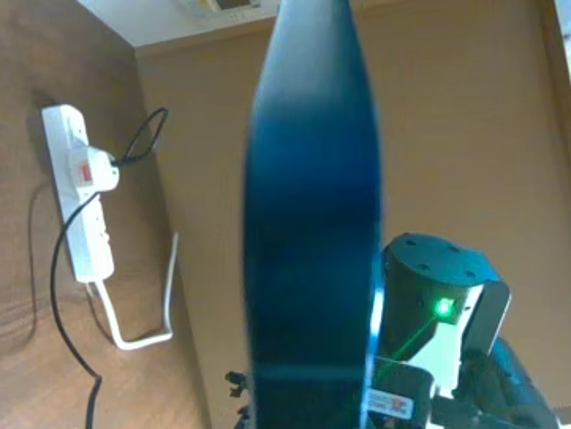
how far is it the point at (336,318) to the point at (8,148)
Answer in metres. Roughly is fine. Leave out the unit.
0.56

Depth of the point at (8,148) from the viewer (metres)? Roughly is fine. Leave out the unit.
0.53

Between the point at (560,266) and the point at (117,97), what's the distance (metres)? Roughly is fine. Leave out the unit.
0.84

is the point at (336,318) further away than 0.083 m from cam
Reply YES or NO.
NO.

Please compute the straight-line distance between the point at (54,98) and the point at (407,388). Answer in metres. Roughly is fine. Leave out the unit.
0.59

